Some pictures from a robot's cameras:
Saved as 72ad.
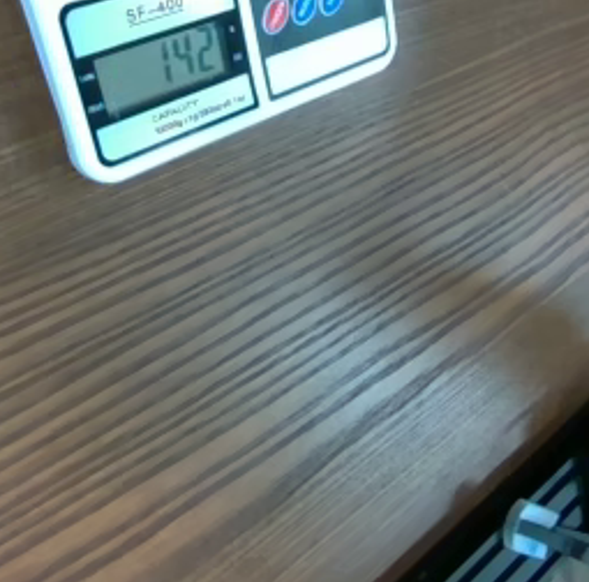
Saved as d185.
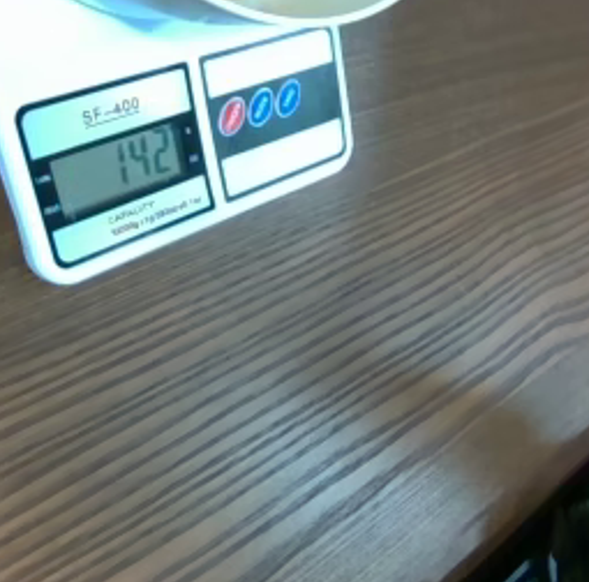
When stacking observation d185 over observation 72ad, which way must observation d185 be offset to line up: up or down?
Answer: up
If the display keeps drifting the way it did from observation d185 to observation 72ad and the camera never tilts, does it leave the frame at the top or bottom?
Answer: top
